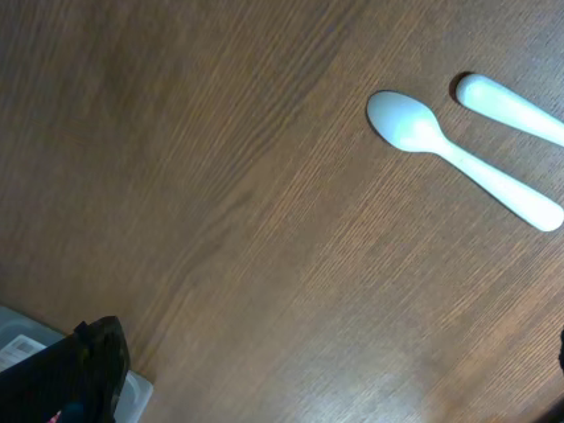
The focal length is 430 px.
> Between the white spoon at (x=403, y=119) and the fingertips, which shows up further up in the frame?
The white spoon at (x=403, y=119).
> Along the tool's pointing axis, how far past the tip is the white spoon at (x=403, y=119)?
Approx. 8.0 in.
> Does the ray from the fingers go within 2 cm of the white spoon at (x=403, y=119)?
No.
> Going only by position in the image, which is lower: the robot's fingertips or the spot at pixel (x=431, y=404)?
The spot at pixel (x=431, y=404).
